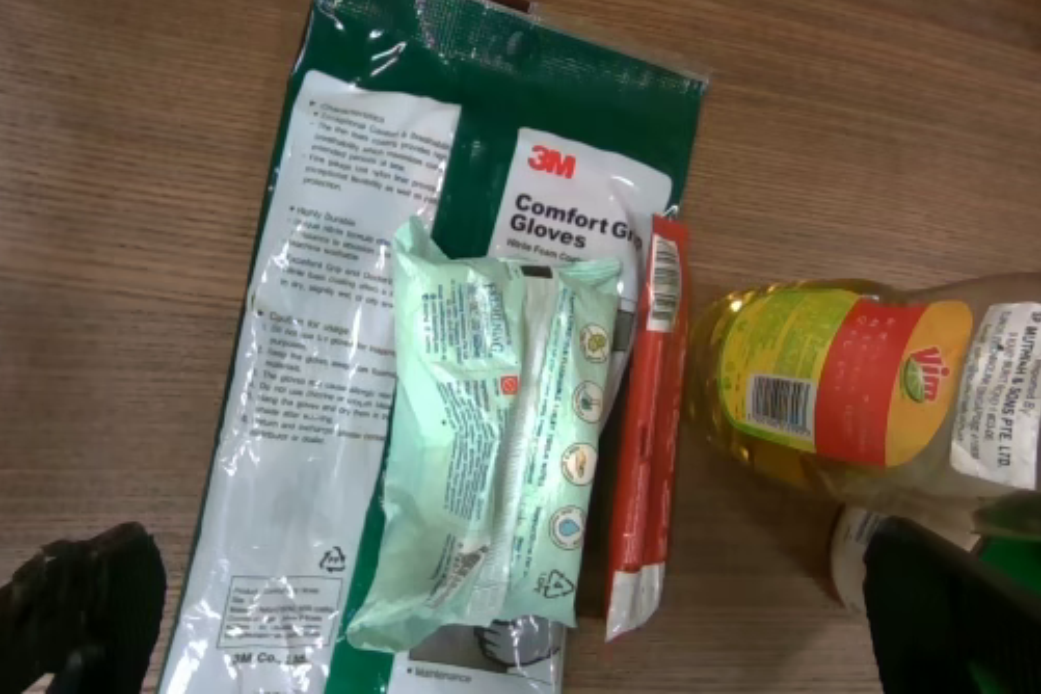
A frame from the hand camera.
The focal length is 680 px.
**Question:** If the photo were rotated 90 degrees clockwise, which would be further right: the slim red packet located at (645,476) or the pale green wipes pack?
**Answer:** the pale green wipes pack

**Question:** Sweeping upward from the bottom border of the picture, would the slim red packet located at (645,476) be reached after the pale green wipes pack?
**Answer:** no

